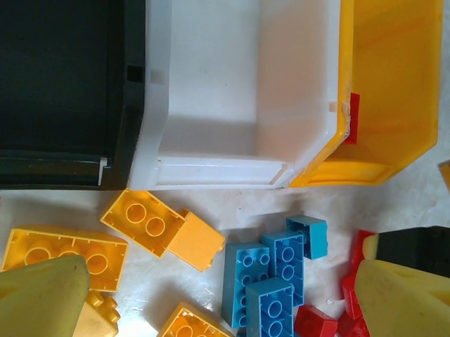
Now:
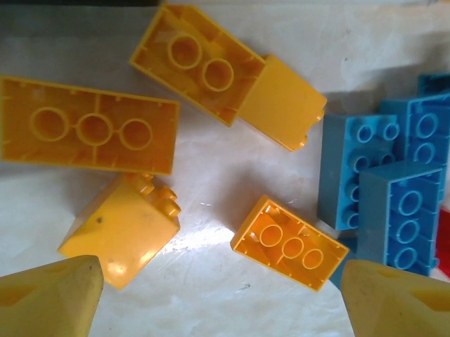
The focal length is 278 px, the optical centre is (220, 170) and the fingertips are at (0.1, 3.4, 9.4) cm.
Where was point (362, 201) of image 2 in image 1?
[247, 307]
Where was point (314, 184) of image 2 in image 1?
[219, 291]
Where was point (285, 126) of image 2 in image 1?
[197, 255]
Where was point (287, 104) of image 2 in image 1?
[198, 241]
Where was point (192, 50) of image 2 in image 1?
[140, 212]
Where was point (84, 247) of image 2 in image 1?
out of view
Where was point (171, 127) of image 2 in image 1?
[121, 259]
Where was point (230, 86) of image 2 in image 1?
[162, 233]
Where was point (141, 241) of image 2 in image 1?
out of view
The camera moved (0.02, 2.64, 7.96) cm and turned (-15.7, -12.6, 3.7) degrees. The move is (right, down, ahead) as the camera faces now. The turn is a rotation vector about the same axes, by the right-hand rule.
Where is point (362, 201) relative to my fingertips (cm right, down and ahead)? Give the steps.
Match in image 1: (247, 307)
Lens distortion: small
Without the rotation = (247, 307) rotated by (15.7, 12.6, -3.7) degrees = (312, 222)
Parallax in x = 312 - 362 = -50 px
Pixels from centre = 312 - 220 = 92 px
Depth = (focal length · move right - pixels from centre · move ahead) / parallax = (278 · 0.02 - 92 · 7.96) / (-50) = (5.56 - 732.32) / (-50) = -726.76 / (-50) = 14.5 cm
Right of the camera = (x - centre x) · depth / focal length = (362 - 220) · 14.5 / 278 = 7.4 cm
Down from the camera = (y - centre y) · depth / focal length = (201 - 170) · 14.5 / 278 = 1.6 cm
Offset = (right, down, depth) - fingertips = (7.4, 1.6, 14.5) - (0.1, 3.4, 9.4) = (7.3, -1.8, 5.1) cm
Between the fingers? no
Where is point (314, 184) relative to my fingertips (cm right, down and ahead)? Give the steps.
Match in image 1: (219, 291)
Lens distortion: small
Without the rotation = (219, 291) rotated by (15.7, 12.6, -3.7) degrees = (284, 208)
Parallax in x = 284 - 314 = -30 px
Pixels from centre = 284 - 220 = 64 px
Depth = (focal length · move right - pixels from centre · move ahead) / parallax = (278 · 0.02 - 64 · 7.96) / (-30) = (5.56 - 509.44) / (-30) = -503.88 / (-30) = 16.8 cm
Right of the camera = (x - centre x) · depth / focal length = (314 - 220) · 16.8 / 278 = 5.7 cm
Down from the camera = (y - centre y) · depth / focal length = (184 - 170) · 16.8 / 278 = 0.8 cm
Offset = (right, down, depth) - fingertips = (5.7, 0.8, 16.8) - (0.1, 3.4, 9.4) = (5.6, -2.6, 7.4) cm
Between the fingers? no
